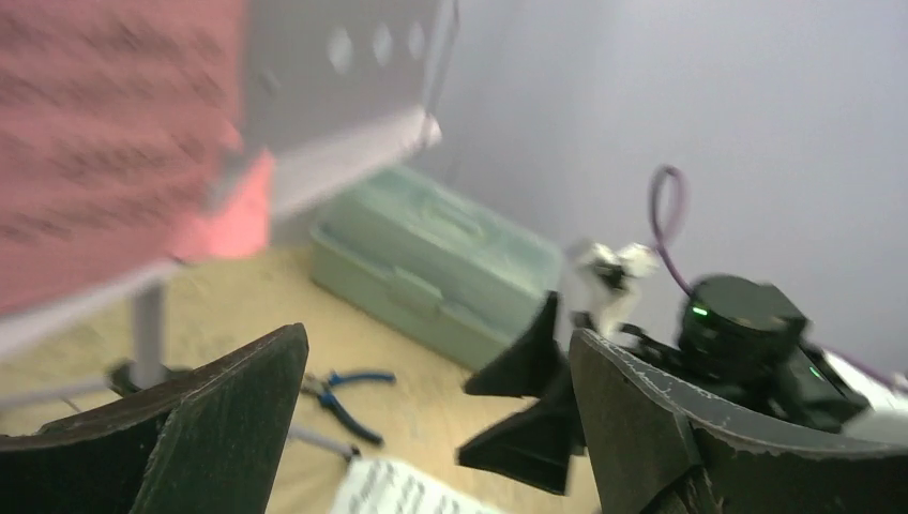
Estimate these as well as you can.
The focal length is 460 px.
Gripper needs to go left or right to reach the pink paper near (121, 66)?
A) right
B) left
B
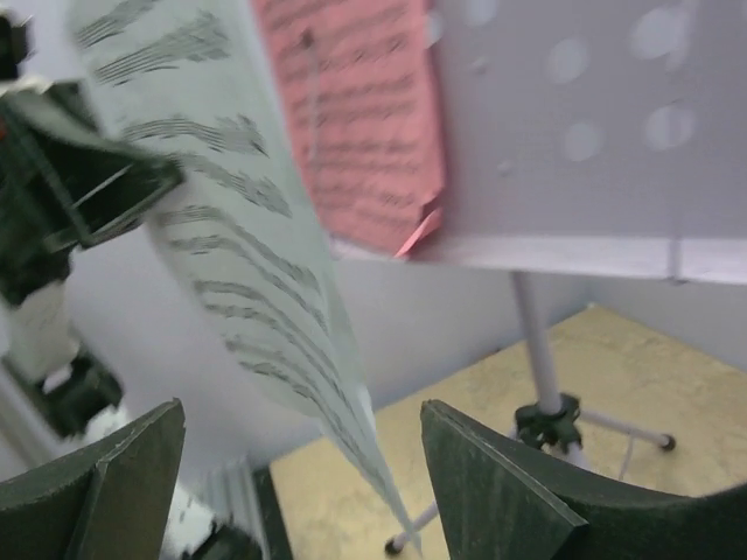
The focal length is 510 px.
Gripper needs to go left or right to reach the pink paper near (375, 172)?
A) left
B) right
B
